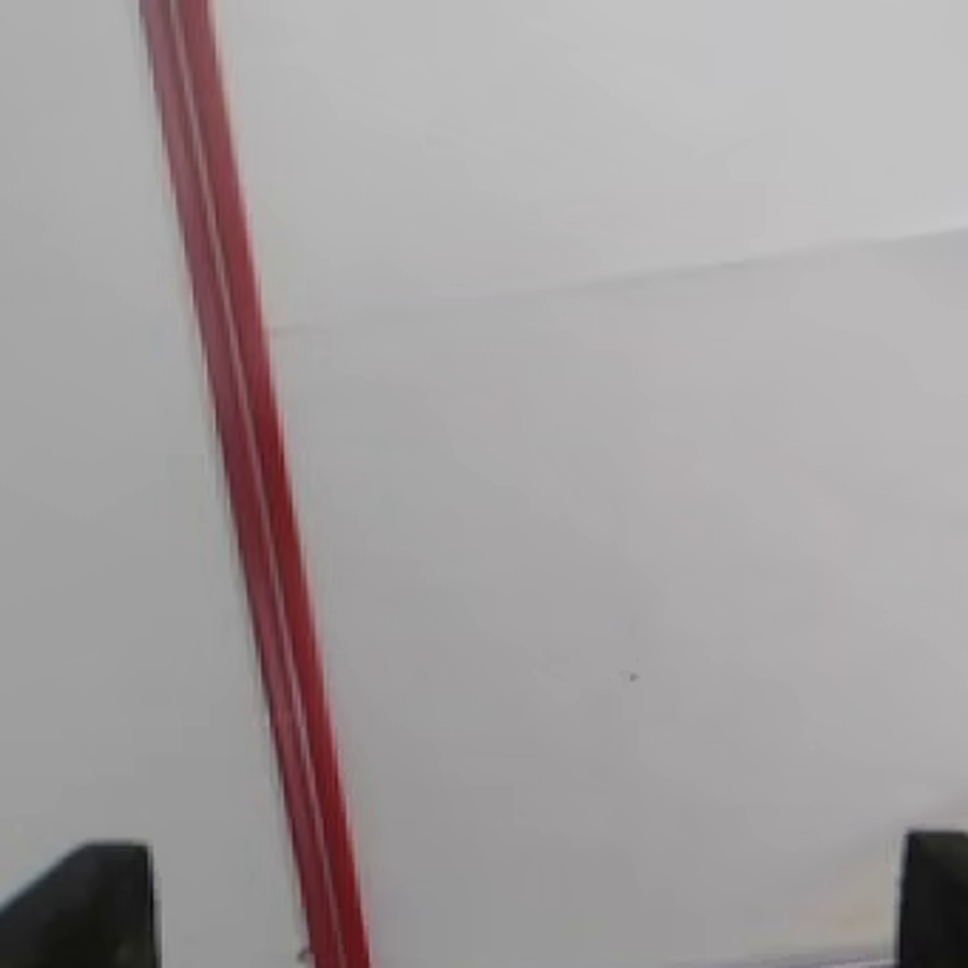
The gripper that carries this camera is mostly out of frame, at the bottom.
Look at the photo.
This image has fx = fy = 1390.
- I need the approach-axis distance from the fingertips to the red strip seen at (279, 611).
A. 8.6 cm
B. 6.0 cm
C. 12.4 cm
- C.
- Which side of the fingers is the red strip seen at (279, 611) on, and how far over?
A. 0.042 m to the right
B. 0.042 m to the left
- B.
